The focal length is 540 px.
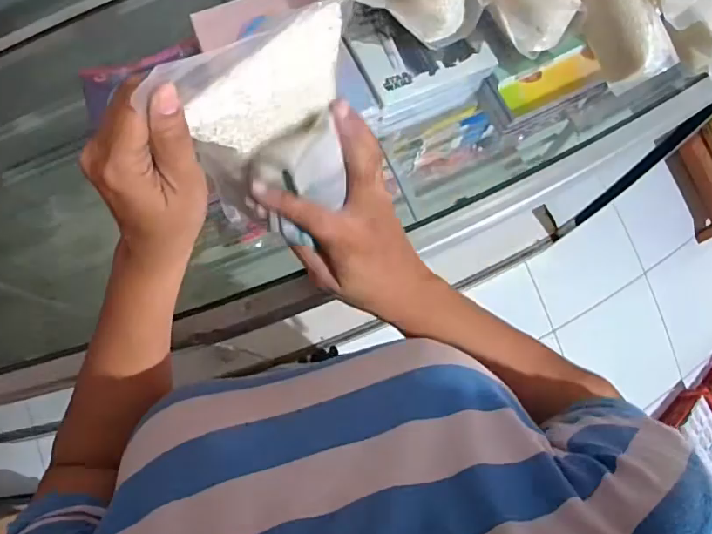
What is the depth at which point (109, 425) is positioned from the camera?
370 mm

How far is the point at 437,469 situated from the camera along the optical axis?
0.262 meters

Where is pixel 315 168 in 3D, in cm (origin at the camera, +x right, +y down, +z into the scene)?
(-2.6, -6.3, 34.2)

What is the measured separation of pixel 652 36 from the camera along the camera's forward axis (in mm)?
447

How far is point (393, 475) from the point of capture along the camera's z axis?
261 mm

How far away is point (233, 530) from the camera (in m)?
0.241

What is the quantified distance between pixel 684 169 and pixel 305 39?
5.646ft

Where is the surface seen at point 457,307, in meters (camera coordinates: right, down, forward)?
(0.086, 0.035, 0.447)

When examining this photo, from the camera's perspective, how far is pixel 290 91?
12.35 inches

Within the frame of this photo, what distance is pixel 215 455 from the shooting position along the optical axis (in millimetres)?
293

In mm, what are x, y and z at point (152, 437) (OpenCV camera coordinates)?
(-123, 115, 319)

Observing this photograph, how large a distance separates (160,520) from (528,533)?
0.612ft

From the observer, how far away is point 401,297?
1.381 feet

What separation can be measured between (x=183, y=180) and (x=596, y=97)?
59.7cm

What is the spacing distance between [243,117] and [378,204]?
12.8 cm

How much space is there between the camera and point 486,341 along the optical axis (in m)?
0.438
